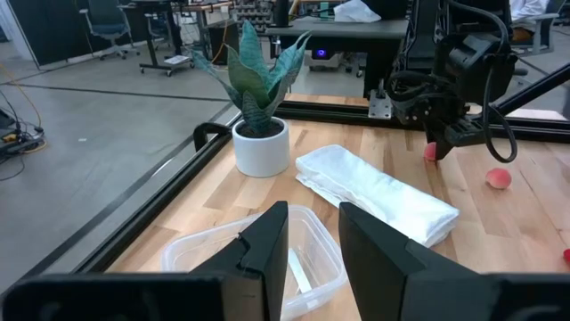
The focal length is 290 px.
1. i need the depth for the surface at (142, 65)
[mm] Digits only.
4157
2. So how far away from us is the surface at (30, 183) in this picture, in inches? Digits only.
78.6
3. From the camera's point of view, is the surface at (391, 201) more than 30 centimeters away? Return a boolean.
true
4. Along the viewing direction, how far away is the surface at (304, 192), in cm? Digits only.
46.1
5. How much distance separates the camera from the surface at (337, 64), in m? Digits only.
4.066
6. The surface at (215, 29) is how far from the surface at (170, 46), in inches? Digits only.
43.7
